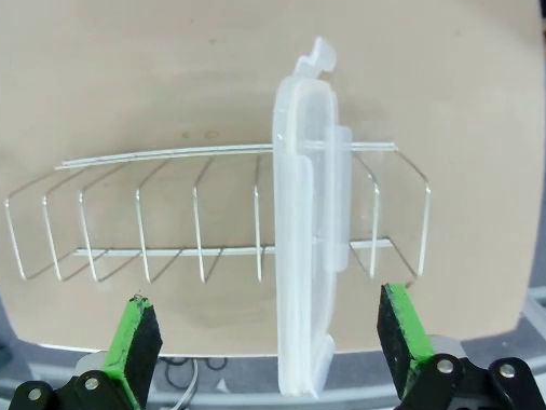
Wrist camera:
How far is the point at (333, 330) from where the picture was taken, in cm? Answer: around 37.2 cm
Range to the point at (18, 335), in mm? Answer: around 396 mm
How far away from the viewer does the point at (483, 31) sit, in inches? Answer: around 11.5 in
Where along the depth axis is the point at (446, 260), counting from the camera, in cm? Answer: around 34.9 cm
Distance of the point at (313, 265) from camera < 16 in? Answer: yes
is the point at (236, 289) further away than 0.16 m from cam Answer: yes
